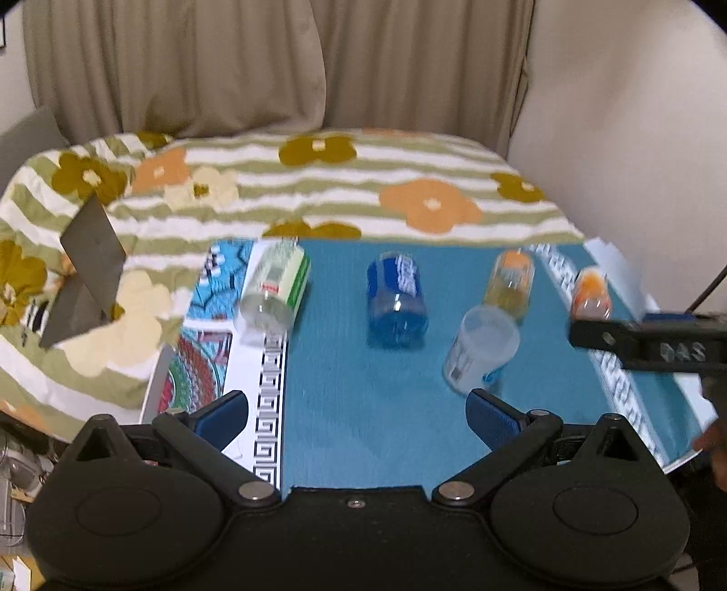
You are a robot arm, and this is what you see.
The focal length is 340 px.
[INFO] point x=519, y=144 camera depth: 126.8 cm
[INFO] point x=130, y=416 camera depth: 52.1 cm
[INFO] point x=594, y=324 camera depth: 14.3 cm
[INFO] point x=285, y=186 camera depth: 92.9 cm
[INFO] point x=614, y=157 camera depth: 76.5 cm
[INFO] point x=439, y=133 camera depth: 138.0 cm
